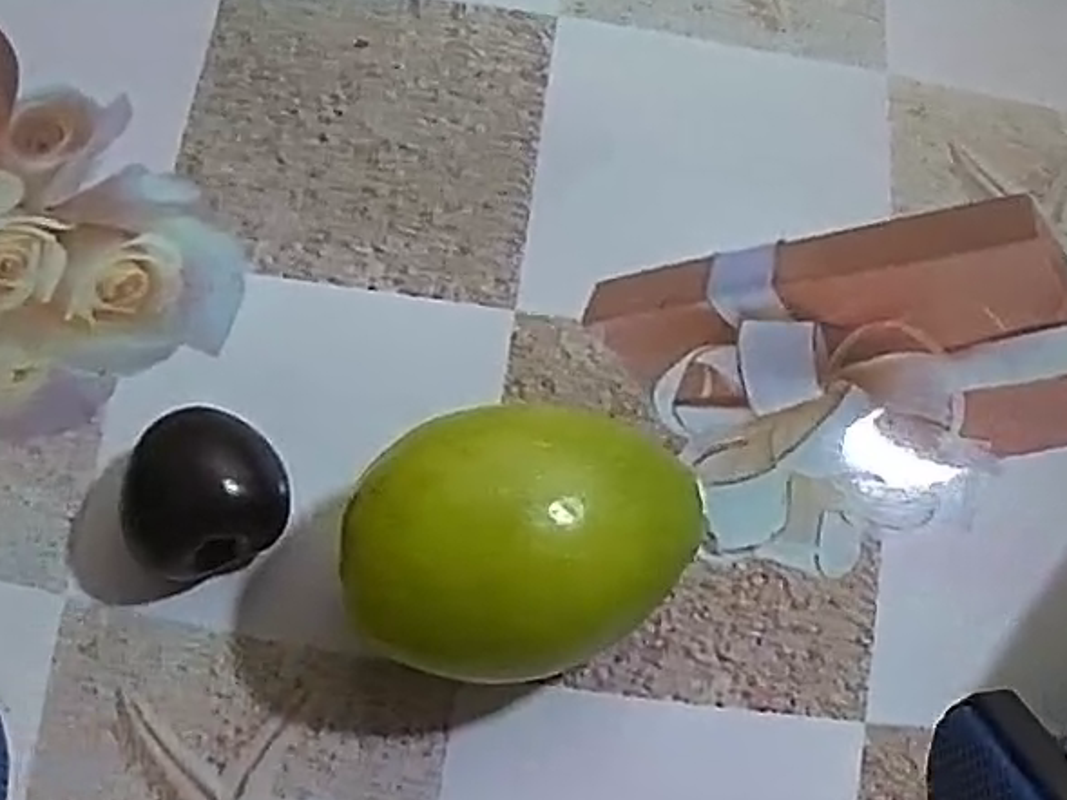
**Question:** Please check if the green fruit at <504, 542>'s width goes beyond 5 inches. Return a boolean.
**Answer:** false

**Question:** will need to grip the small dark plum at <201, 500>, how wide is it
Measure in inches.
**Answer:** 1.1 inches

**Question:** Judging from the image, how far is the small dark plum at <201, 500> from the green fruit at <504, 542>? Measure in inches.
**Answer:** 1.9 inches

